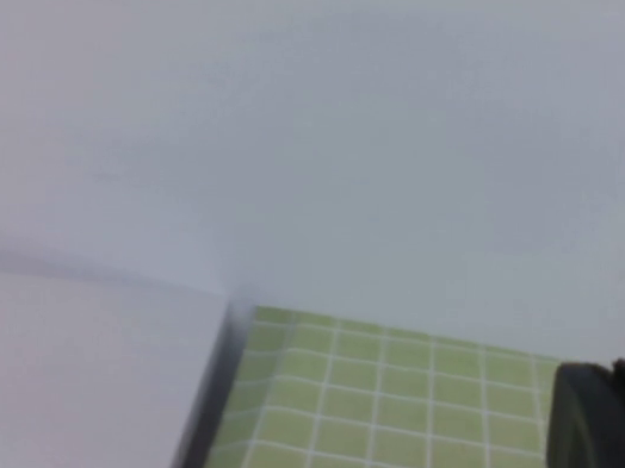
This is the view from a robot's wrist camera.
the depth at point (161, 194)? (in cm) roughly 65.8 cm
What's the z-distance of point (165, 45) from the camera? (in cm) roughly 57.1 cm
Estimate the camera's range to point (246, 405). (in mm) roughly 645 mm
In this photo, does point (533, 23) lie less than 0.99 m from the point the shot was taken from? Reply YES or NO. YES
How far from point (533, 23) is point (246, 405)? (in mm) roughly 394 mm
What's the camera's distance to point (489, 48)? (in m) roughly 0.535 m
